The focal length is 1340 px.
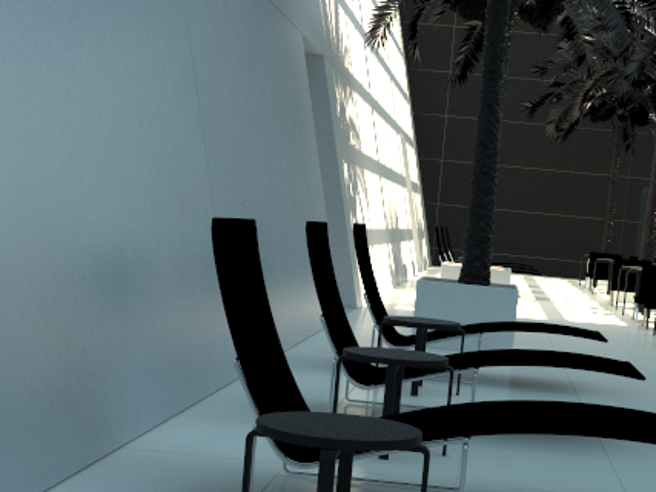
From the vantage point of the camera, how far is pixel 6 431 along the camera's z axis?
509 cm

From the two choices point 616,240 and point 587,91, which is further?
point 616,240

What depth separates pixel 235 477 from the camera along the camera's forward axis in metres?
5.97

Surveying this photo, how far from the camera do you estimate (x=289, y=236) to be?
12651mm

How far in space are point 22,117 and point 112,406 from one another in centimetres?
146

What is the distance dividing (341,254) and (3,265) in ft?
40.5

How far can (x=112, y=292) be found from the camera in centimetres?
672

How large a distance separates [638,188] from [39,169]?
33.1 meters

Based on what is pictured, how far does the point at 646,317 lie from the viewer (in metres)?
18.8

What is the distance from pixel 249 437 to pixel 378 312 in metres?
6.24

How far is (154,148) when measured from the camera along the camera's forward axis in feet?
26.2

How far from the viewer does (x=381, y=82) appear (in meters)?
27.6

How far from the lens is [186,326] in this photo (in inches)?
320

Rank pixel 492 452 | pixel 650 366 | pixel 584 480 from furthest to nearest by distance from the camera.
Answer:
pixel 650 366 → pixel 492 452 → pixel 584 480

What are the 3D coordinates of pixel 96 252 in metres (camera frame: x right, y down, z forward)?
(-1.11, 0.04, 6.55)

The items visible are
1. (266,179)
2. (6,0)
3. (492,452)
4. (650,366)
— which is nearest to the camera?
(6,0)

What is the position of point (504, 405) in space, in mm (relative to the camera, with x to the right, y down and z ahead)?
(782, 703, 5855)

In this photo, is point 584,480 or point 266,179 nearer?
point 584,480

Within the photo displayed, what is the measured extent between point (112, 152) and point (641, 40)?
70.7ft

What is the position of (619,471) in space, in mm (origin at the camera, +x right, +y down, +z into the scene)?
(1542, 1187, 6923)

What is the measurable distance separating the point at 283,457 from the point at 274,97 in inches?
315

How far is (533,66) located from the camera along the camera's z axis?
115 ft
